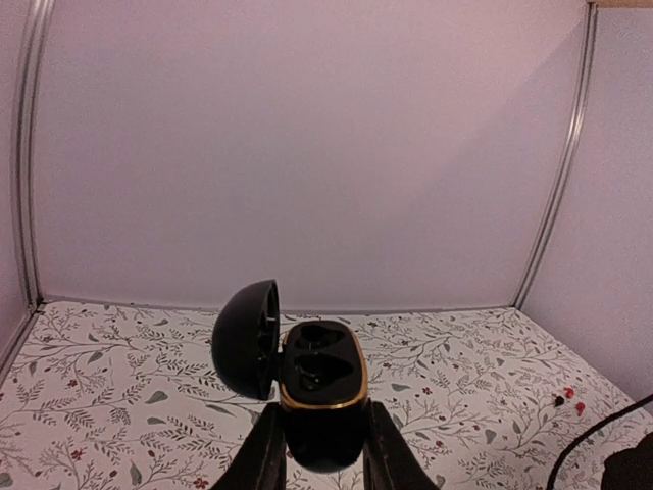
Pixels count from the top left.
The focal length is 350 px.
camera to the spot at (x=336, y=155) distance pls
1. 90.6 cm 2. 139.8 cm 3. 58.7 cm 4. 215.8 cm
3.
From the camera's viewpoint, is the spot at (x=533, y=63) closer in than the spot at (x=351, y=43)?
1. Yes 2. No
2.
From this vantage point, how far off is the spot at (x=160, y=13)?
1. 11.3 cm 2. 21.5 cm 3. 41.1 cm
3.
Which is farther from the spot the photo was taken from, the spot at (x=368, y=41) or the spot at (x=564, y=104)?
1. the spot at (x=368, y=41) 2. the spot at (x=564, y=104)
2.
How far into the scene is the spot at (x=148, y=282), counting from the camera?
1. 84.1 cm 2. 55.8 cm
2.
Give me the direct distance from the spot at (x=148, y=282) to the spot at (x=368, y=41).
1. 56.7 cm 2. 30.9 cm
1.
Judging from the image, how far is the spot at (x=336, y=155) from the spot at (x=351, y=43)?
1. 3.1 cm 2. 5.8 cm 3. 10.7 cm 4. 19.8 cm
4.
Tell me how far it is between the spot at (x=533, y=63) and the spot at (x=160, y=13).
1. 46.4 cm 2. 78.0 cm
2.
